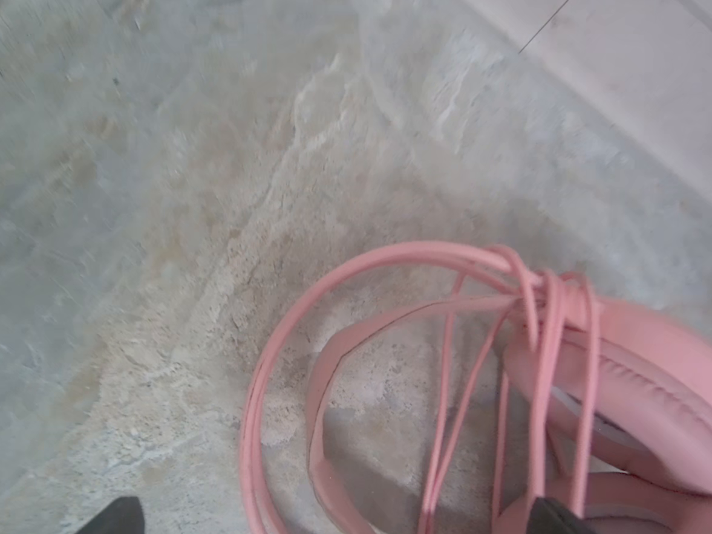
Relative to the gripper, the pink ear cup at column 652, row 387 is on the right.
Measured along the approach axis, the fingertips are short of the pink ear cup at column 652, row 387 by 6.2 centimeters.
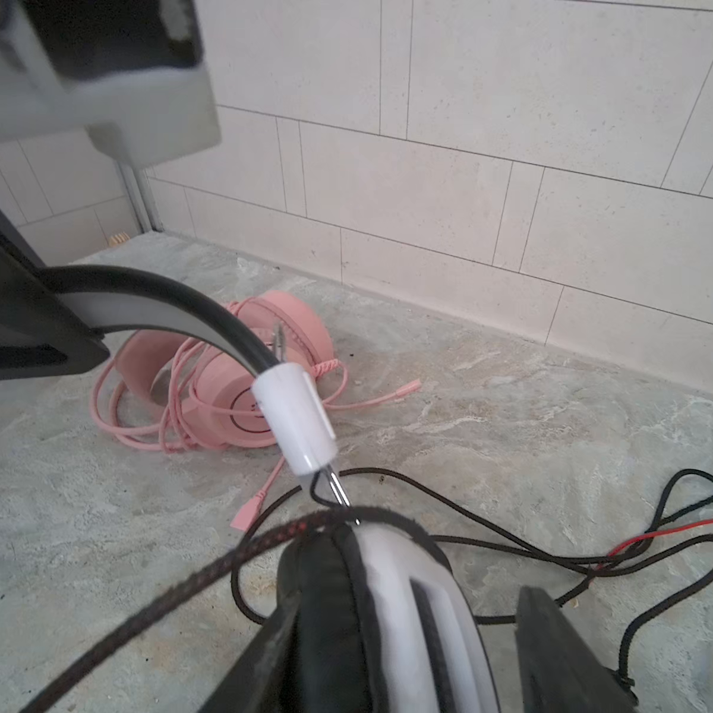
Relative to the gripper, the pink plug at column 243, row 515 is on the left.
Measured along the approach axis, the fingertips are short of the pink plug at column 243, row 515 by 18.7 centimeters.
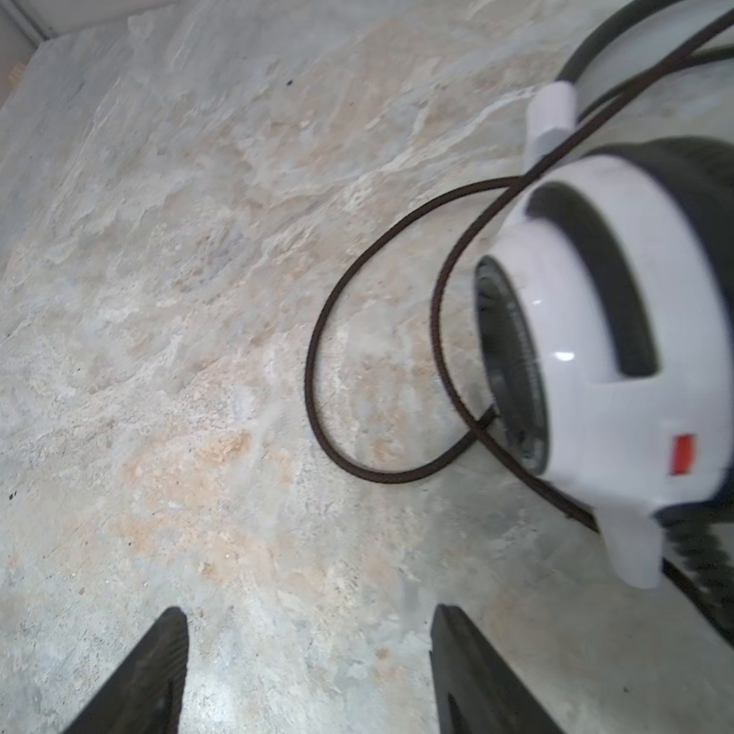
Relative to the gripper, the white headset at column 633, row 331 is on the right.
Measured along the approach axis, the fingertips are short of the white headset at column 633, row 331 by 2.1 centimeters.
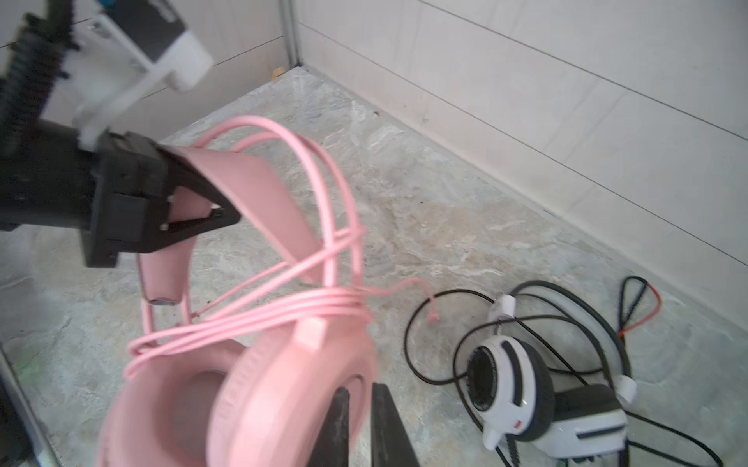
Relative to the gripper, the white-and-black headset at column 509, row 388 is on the right.
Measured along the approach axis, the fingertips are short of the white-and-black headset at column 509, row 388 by 11.8 centimeters.
